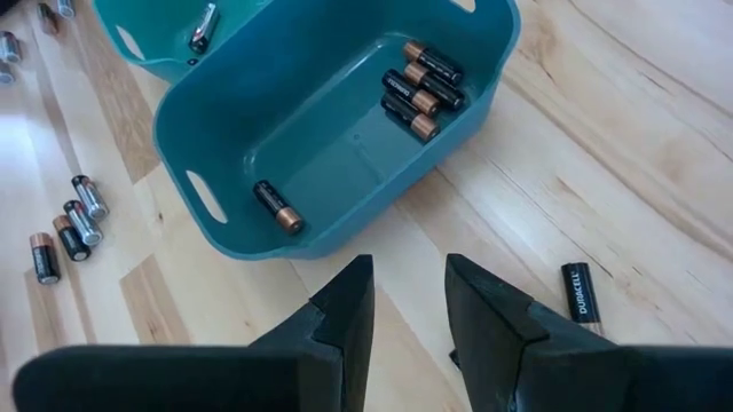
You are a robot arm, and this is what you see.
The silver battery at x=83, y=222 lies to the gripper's left.
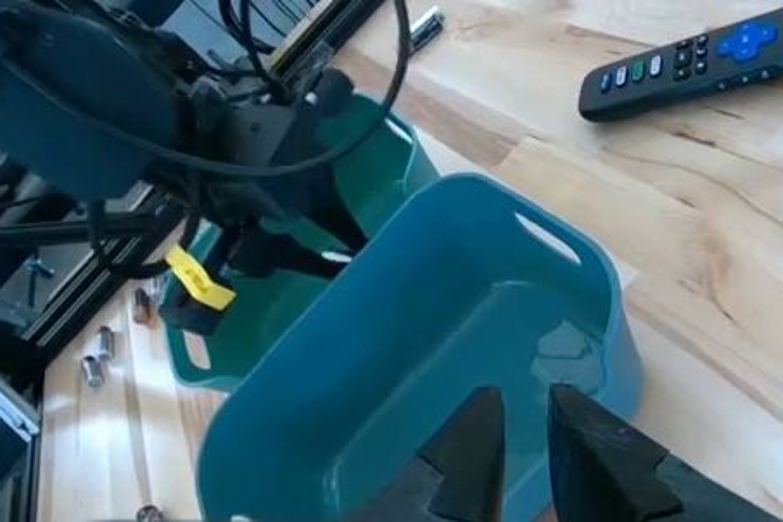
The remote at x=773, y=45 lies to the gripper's right.
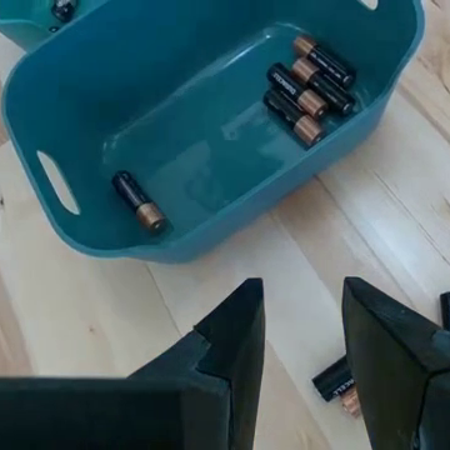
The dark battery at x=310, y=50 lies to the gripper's right.
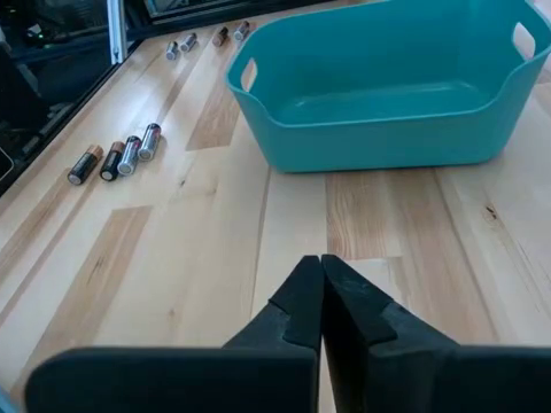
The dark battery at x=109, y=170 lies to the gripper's left.
